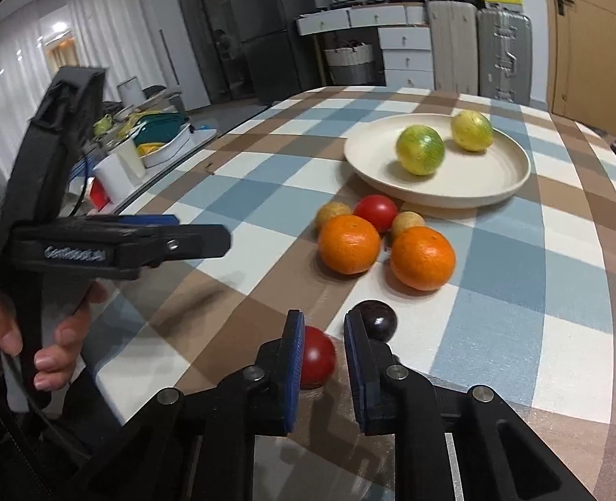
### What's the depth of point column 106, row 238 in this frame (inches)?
4.0 inches

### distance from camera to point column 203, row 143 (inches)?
31.9 inches

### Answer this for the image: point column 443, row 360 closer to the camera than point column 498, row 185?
yes

